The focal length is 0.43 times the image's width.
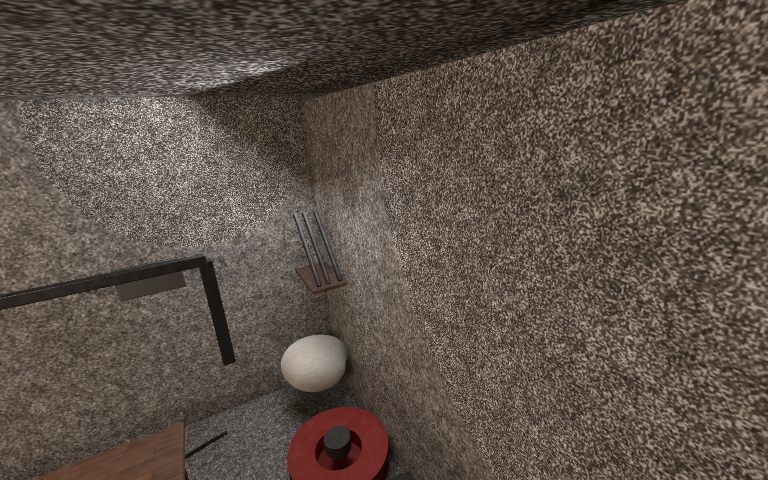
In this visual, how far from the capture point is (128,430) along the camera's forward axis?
260.1 centimetres

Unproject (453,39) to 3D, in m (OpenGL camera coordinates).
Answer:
(0.209, 0.603, -1.047)

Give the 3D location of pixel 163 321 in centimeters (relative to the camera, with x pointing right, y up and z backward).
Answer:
(-159.4, -58.9, -251.9)

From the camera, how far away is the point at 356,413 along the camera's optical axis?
103.21 inches

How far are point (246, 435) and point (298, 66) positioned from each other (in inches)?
104.54

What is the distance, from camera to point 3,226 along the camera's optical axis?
198.6 centimetres

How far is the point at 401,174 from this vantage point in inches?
61.52

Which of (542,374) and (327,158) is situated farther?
(327,158)

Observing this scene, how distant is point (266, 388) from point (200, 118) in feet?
7.37

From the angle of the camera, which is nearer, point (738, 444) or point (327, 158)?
point (738, 444)

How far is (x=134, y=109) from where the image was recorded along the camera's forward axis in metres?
2.13

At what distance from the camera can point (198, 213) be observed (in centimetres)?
244.4

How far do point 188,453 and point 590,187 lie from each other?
10.069 ft

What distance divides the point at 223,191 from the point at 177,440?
60.80 inches

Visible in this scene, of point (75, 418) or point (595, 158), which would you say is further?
point (75, 418)

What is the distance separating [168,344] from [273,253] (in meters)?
1.00

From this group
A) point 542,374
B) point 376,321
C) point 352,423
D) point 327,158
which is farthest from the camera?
point 352,423

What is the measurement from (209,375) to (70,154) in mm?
1805

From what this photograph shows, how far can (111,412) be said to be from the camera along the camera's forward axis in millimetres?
2512

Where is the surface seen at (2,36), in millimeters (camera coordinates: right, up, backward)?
(-812, 433, -742)

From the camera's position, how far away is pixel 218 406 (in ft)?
9.48

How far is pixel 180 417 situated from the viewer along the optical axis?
2.76 metres

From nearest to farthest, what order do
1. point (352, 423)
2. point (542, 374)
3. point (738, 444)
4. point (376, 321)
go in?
point (738, 444) → point (542, 374) → point (376, 321) → point (352, 423)
